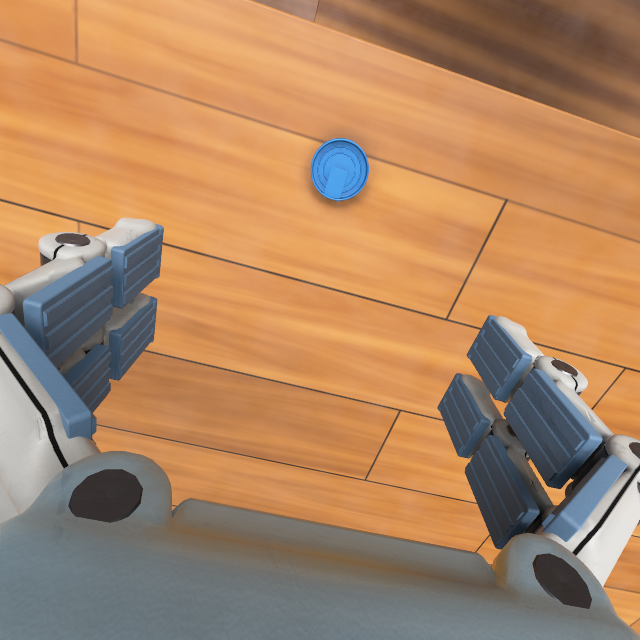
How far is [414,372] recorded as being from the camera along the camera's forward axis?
40.8 centimetres

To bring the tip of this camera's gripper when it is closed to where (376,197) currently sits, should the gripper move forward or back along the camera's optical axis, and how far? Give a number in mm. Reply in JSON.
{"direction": "forward", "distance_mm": 174}

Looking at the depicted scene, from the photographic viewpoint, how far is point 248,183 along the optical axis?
1.046 ft

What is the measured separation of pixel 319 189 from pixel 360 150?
0.04m

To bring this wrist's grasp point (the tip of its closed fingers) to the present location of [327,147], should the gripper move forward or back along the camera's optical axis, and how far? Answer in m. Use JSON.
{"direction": "forward", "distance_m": 0.148}

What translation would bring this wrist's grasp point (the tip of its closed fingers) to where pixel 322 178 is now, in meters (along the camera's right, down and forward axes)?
(0.003, -0.115, 0.159)

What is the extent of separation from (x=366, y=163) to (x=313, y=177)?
42mm

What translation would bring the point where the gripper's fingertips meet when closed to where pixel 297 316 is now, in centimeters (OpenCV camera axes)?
(-2.1, -0.6, 22.9)

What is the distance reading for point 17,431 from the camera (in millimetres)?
56

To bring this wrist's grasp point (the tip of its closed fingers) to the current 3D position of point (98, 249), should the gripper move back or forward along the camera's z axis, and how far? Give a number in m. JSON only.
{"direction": "back", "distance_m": 0.047}

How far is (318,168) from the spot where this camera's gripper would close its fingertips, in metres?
0.20

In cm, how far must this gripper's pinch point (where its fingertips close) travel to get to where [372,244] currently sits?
21.1

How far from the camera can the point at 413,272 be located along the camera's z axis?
1.164ft

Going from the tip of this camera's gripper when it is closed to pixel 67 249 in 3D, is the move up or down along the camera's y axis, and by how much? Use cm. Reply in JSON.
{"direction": "up", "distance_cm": 2.0}

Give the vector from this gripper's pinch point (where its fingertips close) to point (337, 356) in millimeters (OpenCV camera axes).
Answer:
(19, 35, 251)

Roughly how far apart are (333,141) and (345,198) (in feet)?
0.14

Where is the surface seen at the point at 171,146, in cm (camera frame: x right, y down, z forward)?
(-11.8, -13.7, 30.6)

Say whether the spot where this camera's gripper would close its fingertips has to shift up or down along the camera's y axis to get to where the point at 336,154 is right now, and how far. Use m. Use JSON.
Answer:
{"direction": "up", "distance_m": 0.131}

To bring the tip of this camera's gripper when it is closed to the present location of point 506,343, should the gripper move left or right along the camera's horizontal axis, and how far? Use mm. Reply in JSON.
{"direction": "right", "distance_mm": 64}

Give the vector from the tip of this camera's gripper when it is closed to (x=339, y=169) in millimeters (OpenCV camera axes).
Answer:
(16, -120, 154)
